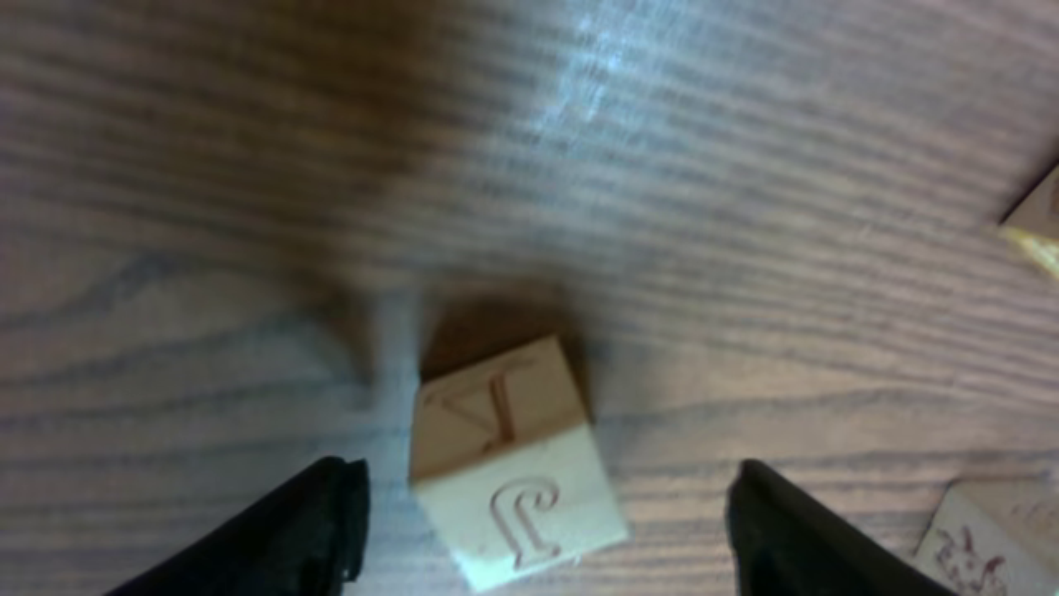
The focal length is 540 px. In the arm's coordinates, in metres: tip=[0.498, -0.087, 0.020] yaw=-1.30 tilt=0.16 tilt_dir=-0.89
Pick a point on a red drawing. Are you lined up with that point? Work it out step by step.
Red drawing: pixel (527, 494)
Where the gripper would land: (525, 489)
Error right in the picture ≈ -0.001 m
Error up in the picture ≈ 0.004 m
Picture right, in the arm's axes = (cos(yaw), sin(yaw)) = (cos(-1.30), sin(-1.30)) = (0.267, -0.964)
Picture up, in the arm's axes = (-sin(yaw), cos(yaw)) = (0.964, 0.267)
Move = error right × picture right + error up × picture up = -0.001 × (0.267, -0.964) + 0.004 × (0.964, 0.267) = (0.004, 0.002) m
New position = tip + move = (0.498, -0.087) + (0.004, 0.002) = (0.502, -0.085) m
Distance to move = √(0.004² + 0.002²) = 0.004 m
Lined up (within 0.02 m)? 0.004 < 0.02, so yes
